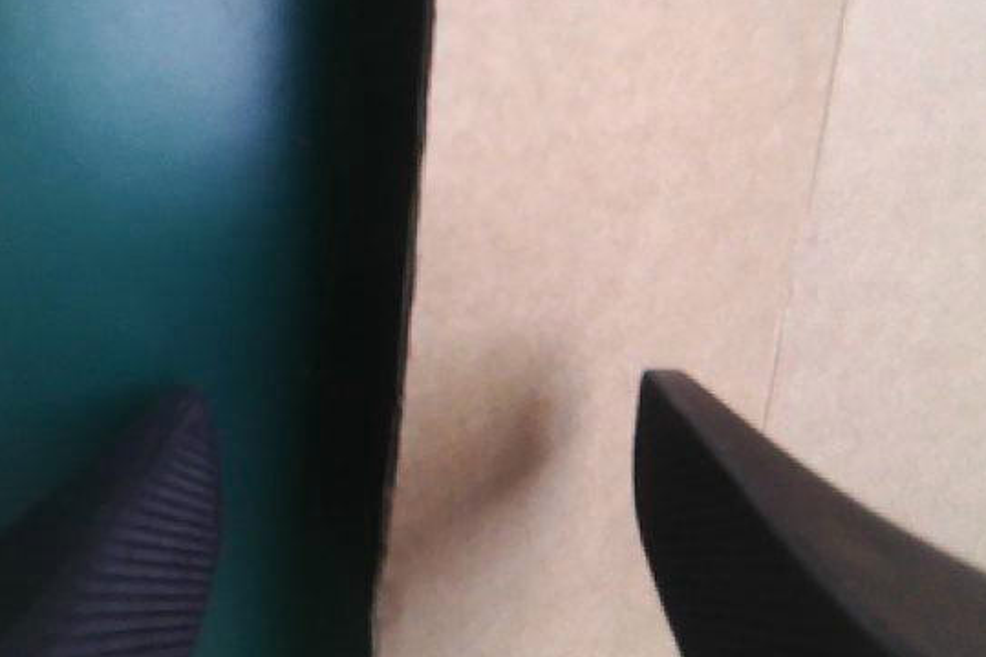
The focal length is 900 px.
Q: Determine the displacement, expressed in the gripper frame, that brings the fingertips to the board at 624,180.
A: 3.0cm right, then 2.7cm up, then 2.8cm forward
